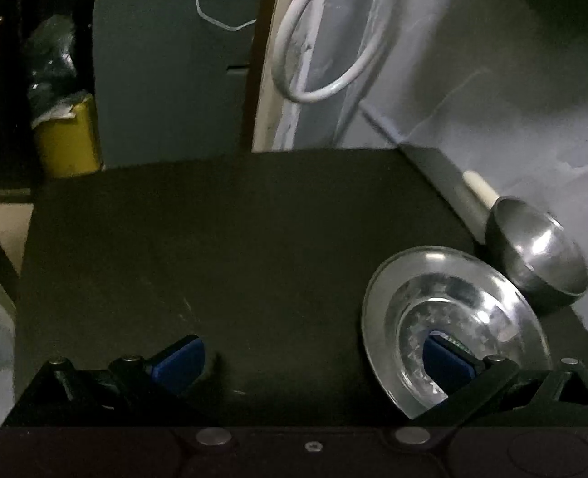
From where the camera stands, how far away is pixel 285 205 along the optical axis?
0.935 feet

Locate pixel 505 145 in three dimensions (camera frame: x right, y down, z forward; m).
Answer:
(0.243, -0.112, 0.328)

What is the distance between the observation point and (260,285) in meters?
0.22

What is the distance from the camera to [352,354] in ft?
0.65

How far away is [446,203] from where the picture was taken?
13.34 inches

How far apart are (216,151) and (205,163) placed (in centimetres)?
78.3

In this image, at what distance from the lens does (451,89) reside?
15.02 inches

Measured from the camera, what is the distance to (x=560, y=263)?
0.26m

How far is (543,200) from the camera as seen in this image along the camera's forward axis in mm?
293

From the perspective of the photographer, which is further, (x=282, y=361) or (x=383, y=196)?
(x=383, y=196)

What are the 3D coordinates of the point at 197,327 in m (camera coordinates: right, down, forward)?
(-0.059, 0.052, 0.194)

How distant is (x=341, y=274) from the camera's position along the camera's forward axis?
0.24m

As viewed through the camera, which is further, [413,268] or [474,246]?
[474,246]

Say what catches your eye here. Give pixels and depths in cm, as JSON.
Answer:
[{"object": "yellow container", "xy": [66, 138], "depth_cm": 113.4}, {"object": "dark table", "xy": [219, 239], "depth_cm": 24.6}, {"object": "steel plate", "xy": [450, 303], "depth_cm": 23.3}, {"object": "steel bowl", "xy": [542, 258], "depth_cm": 27.2}, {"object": "cream handle", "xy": [482, 190], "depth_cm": 35.1}]

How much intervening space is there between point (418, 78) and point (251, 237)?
36.1 cm

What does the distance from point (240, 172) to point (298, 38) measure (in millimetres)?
342

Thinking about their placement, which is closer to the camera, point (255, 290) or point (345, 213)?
point (255, 290)

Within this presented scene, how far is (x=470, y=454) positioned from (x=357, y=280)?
197 mm
